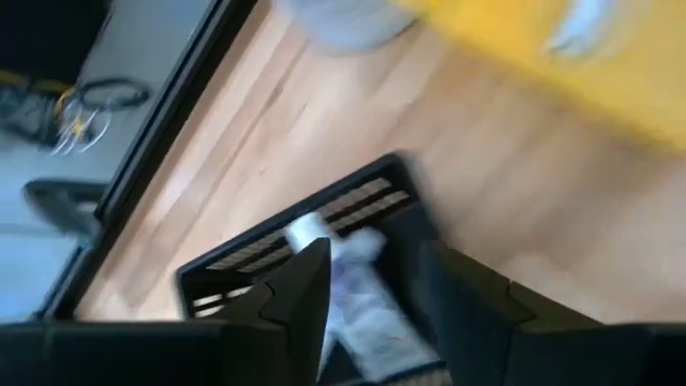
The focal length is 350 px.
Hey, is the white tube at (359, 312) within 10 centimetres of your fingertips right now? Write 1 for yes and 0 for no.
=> 1
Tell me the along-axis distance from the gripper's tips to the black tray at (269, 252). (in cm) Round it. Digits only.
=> 8
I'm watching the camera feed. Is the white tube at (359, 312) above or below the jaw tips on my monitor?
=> below
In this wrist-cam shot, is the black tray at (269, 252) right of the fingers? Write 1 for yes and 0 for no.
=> 0
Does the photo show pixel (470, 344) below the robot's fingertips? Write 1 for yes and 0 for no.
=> 1
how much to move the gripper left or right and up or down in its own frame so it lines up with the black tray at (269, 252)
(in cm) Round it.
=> left 6 / down 5
